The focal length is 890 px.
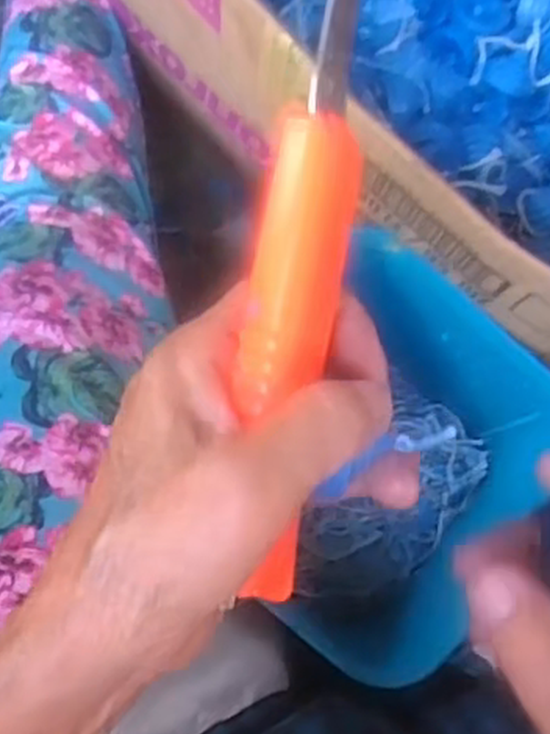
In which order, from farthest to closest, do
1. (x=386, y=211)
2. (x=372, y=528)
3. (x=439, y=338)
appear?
(x=372, y=528), (x=439, y=338), (x=386, y=211)

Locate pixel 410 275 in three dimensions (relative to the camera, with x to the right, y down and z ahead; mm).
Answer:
(72, -49, 482)

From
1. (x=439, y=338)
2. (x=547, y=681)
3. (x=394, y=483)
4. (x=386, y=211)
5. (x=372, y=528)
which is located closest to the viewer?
(x=547, y=681)

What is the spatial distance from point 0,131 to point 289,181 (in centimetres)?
35.2

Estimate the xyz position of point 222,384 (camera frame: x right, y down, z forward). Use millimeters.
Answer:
(-13, 5, 226)

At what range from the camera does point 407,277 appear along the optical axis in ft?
1.59

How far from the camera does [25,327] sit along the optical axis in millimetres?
430

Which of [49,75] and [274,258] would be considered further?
[49,75]

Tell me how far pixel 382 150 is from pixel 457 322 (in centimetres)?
11.7

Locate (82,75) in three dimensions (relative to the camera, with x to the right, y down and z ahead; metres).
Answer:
(-0.114, -0.171, 0.536)

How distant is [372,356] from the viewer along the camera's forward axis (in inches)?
9.63

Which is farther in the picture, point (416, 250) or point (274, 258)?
point (416, 250)

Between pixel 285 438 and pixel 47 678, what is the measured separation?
3.17 inches

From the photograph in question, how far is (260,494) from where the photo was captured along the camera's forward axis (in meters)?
0.20

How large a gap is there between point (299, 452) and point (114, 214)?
12.55 inches

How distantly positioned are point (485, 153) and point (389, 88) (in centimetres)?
7.1

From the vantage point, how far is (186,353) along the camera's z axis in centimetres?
22.8

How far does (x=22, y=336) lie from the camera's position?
429mm

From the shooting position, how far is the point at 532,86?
22.00 inches

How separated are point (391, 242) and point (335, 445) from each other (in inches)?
11.05

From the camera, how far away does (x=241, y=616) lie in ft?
1.47

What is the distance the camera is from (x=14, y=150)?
0.51 m
